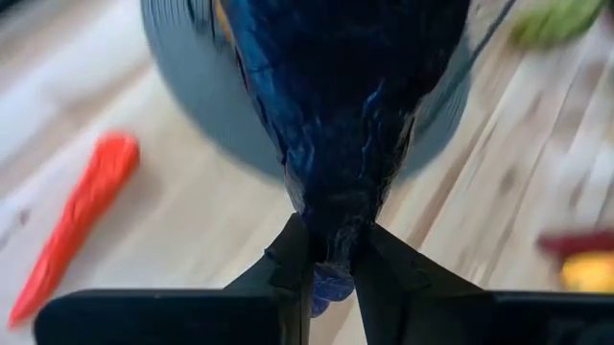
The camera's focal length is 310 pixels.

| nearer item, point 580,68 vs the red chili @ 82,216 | the red chili @ 82,216 |
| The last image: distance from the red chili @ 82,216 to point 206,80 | 14.7 centimeters |
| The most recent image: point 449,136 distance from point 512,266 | 17.4 centimeters |
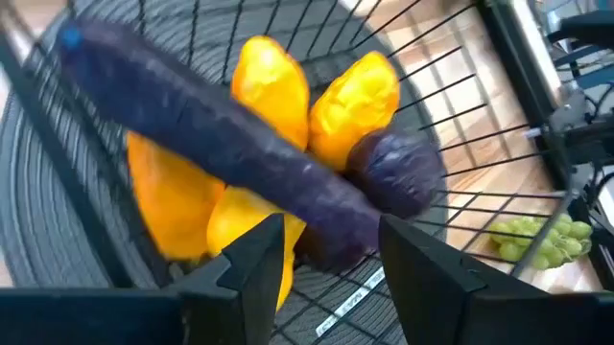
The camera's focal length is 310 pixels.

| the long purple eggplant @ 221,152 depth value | 13.2 centimeters |
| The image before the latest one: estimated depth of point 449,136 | 36.2 centimeters |
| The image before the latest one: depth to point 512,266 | 36.8 centimeters |
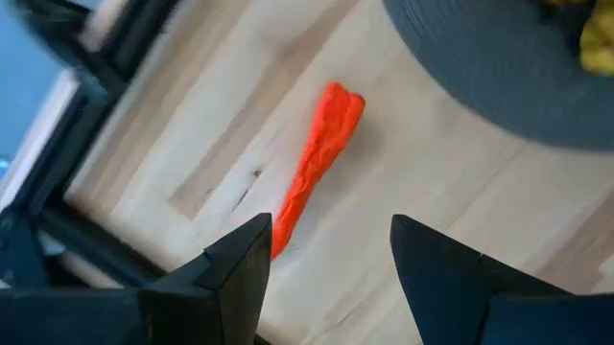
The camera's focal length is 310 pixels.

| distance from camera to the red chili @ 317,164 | 20.7 centimeters |
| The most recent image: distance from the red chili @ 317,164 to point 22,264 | 23.7 centimeters |
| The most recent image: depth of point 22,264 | 23.4 centimeters |
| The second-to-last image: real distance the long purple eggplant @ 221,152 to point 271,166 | 2.2 centimeters |
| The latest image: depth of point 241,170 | 23.4 centimeters |
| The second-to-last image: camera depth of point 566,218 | 38.4 centimeters |
